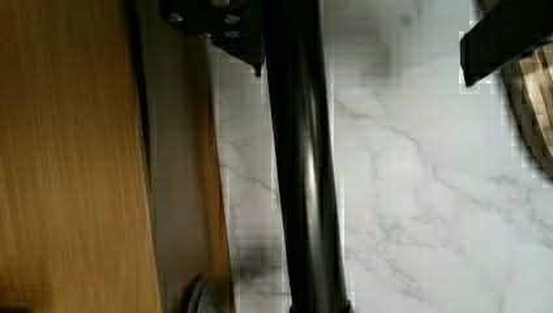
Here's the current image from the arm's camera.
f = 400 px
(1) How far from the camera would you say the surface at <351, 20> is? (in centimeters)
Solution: Roughly 22.4 cm from the viewpoint.
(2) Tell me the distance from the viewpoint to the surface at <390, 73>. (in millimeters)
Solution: Around 226 mm.
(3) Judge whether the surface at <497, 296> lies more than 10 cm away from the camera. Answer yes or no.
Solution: yes
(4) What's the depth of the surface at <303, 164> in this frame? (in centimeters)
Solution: About 14.5 cm.
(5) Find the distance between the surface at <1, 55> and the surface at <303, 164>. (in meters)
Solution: Estimated: 0.094 m.
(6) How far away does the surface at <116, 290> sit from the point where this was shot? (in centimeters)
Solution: Its depth is about 10.3 cm.
